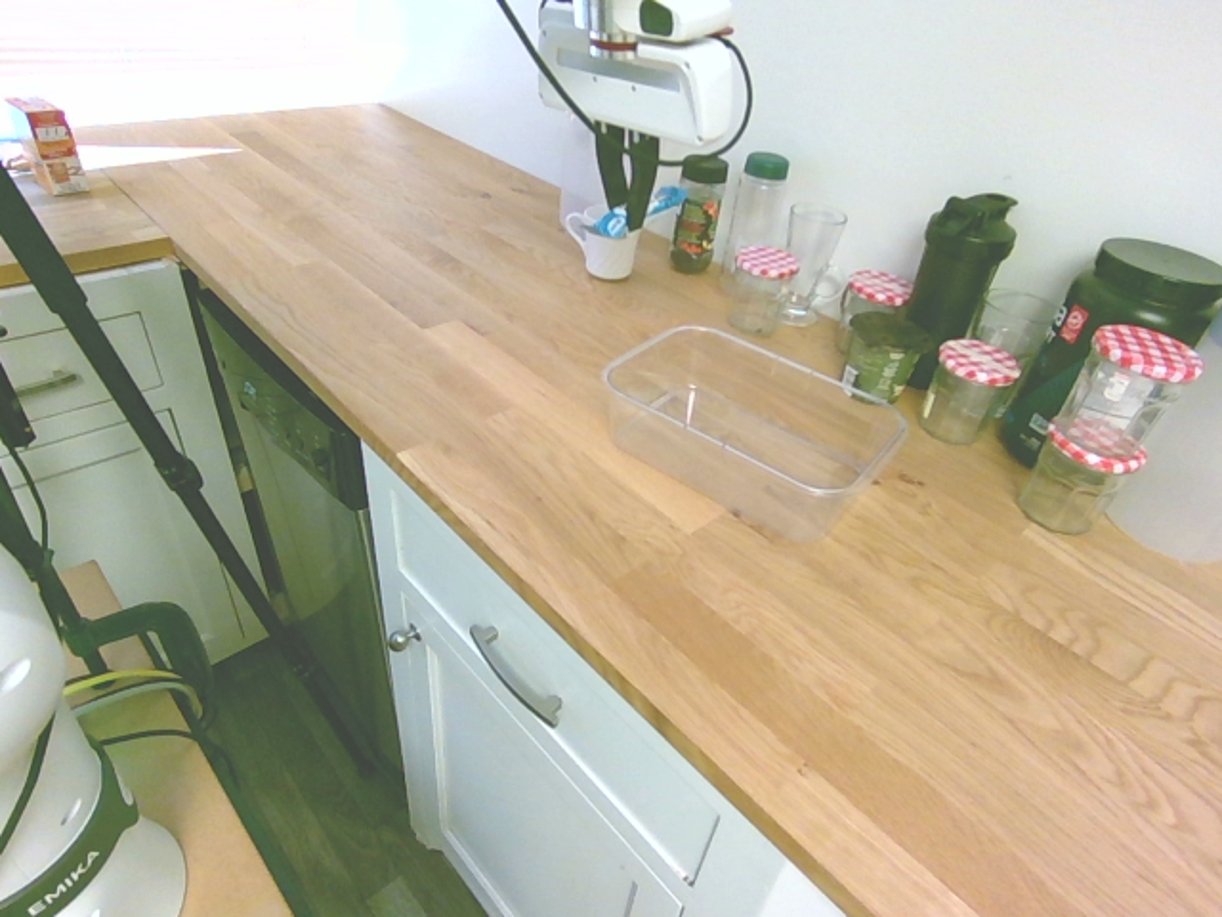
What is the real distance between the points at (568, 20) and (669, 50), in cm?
12.5
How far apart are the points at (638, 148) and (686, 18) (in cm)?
12.9
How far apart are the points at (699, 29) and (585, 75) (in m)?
0.133
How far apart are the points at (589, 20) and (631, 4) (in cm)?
4.2
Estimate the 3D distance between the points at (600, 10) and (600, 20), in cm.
0.7
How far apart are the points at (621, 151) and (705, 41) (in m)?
0.137
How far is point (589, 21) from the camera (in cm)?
60.8
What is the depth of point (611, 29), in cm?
60.1
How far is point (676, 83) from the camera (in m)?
0.614
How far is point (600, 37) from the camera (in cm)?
62.6
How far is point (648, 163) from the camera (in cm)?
69.5
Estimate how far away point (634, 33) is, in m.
0.595
